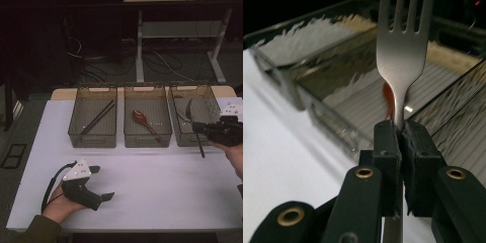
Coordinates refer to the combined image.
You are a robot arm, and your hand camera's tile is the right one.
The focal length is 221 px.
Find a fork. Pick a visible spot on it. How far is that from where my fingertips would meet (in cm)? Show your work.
Where the fingertips would meet: at (392, 138), depth ≈ 11.2 cm
Fork: at (403, 45), depth ≈ 8.7 cm
Forward = object depth - fingertip depth = 8.7 - 11.2 = -2.5 cm
Right of the fingertips ≈ 0.2 cm
Down from the fingertips ≈ -3.9 cm
Straight-line distance = sqrt(forward^2 + right^2 + down^2) = sqrt((-2.5)^2 + 0.2^2 + (-3.9)^2) = 4.6 cm
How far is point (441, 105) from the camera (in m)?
0.237
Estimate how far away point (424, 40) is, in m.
0.086
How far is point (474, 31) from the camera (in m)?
0.336
